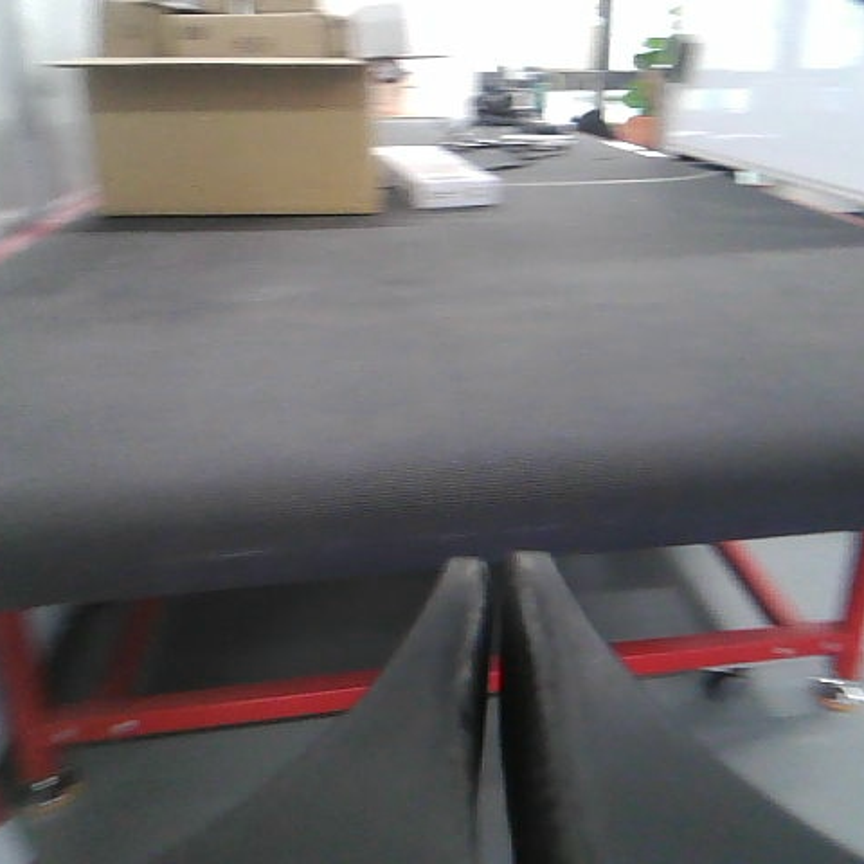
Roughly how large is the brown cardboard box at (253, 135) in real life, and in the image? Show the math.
True span: about 42.8 cm
Opposite edges: (94, 135), (369, 135)
Span in the image = 369 - 94 = 275 px
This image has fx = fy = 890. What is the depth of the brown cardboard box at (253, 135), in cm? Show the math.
Depth = focal length * true span / span in the image = 890 * 42.8 / 275 = 138.5 cm
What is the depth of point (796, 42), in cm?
169.3
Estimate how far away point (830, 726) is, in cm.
129.4
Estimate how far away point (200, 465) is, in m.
0.62
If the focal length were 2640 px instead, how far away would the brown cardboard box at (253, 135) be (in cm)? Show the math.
Depth = focal length * true span / span in the image = 2640 * 42.8 / 275 = 410.9 cm
